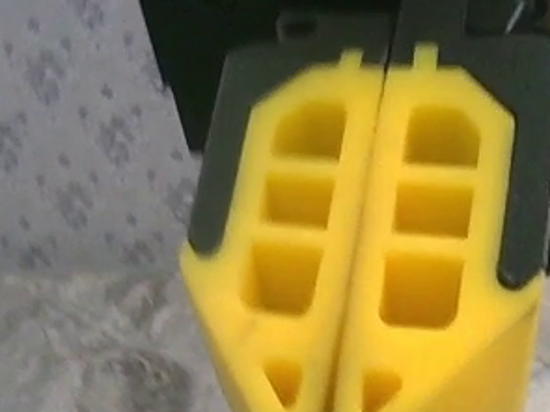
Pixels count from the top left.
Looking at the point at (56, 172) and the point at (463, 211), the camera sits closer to the point at (463, 211).
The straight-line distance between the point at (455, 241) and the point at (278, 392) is 3 centimetres.
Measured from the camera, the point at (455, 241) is 10 centimetres away.
